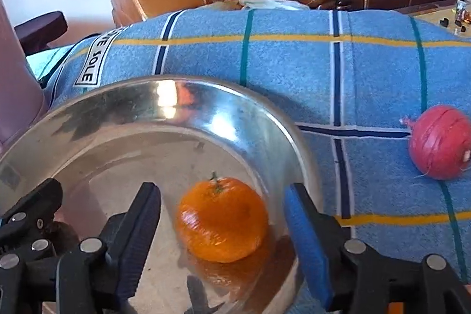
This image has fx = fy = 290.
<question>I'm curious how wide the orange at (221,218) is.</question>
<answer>44mm</answer>
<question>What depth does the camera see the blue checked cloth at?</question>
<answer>216mm</answer>
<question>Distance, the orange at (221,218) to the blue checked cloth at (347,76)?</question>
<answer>155mm</answer>
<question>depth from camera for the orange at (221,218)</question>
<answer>129mm</answer>
